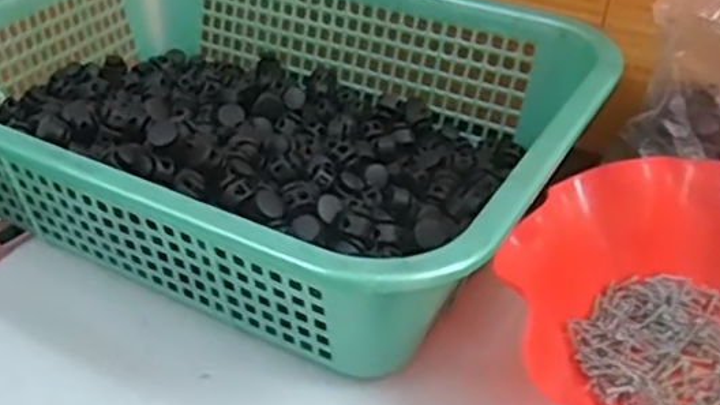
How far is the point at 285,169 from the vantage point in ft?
1.503

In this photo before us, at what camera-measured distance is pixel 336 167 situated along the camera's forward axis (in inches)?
18.96

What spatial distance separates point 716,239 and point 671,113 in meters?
0.077

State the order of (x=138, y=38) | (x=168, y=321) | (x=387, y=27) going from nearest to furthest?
1. (x=168, y=321)
2. (x=387, y=27)
3. (x=138, y=38)

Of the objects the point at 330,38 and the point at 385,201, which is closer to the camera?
the point at 385,201

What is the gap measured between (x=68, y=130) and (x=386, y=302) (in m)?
0.224

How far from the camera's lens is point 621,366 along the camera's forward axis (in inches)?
17.21

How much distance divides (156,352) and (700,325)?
11.34 inches

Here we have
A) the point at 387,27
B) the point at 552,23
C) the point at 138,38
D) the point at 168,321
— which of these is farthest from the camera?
the point at 138,38

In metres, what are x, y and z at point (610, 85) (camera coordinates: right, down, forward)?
(0.137, -0.064, 0.487)

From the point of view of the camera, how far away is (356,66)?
2.089 ft

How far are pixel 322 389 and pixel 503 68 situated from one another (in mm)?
270

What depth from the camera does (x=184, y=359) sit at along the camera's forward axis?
0.434 meters

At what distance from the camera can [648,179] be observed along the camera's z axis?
0.490 m

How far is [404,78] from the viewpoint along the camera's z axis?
624mm

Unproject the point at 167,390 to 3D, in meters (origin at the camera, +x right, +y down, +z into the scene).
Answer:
(-0.098, 0.095, 0.418)

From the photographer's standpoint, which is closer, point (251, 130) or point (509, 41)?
point (251, 130)

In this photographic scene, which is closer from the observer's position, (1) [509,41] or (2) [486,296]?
(2) [486,296]

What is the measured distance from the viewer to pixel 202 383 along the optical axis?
424mm

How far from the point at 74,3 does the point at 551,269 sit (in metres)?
0.391

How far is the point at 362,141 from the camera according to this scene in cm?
55.4

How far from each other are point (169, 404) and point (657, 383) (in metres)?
0.243

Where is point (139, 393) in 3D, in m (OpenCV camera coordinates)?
(-0.111, 0.096, 0.415)
